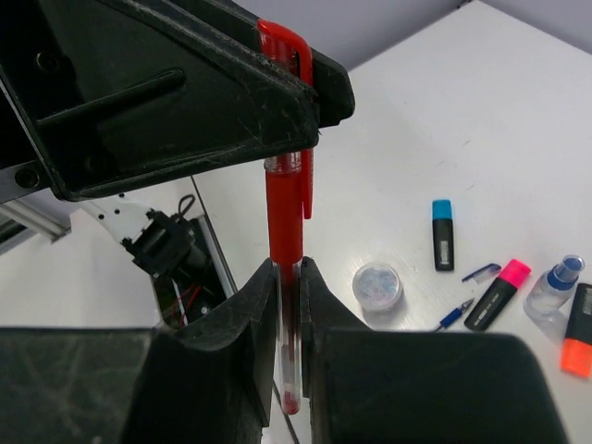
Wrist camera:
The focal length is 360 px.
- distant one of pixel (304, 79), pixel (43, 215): Pixel (43, 215).
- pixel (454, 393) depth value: 3.0 cm.
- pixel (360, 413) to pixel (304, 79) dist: 8.1 cm.
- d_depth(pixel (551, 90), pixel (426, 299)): 11.0 cm.
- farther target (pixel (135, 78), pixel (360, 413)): Pixel (135, 78).
